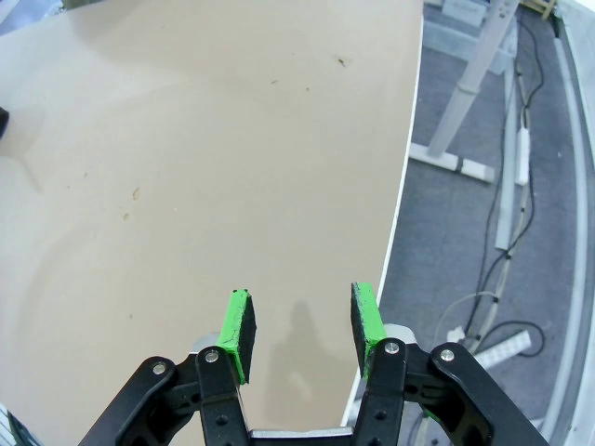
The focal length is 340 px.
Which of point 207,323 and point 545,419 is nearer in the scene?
point 207,323

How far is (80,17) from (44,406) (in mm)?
570

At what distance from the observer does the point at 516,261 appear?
3.398 feet

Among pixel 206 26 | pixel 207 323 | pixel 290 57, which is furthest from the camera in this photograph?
pixel 206 26

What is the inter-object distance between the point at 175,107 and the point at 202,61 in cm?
6.1

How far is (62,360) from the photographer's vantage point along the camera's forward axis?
24.9 cm

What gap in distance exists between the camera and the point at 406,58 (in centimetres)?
28.7

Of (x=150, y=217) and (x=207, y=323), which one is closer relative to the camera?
(x=207, y=323)

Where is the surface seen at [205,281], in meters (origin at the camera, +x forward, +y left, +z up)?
(0.252, 0.071, -0.040)

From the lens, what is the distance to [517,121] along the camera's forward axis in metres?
1.186

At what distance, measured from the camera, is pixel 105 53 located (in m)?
0.350

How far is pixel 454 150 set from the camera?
3.876 feet

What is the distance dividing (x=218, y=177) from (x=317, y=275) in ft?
0.380

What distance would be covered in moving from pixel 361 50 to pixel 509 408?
316 mm

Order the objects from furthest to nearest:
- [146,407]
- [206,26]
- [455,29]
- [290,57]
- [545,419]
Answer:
[455,29], [545,419], [206,26], [290,57], [146,407]

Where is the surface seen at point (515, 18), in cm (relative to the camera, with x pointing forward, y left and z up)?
(135.9, -124.2, 120.9)

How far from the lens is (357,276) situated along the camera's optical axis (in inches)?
9.44

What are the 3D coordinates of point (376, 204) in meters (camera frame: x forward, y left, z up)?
(0.252, -0.060, 0.019)

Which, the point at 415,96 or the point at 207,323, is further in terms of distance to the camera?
the point at 415,96

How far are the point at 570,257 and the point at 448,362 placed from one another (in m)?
1.360

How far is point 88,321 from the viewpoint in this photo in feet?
0.838

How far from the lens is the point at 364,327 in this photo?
117mm

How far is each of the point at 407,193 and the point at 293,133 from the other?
0.966 meters
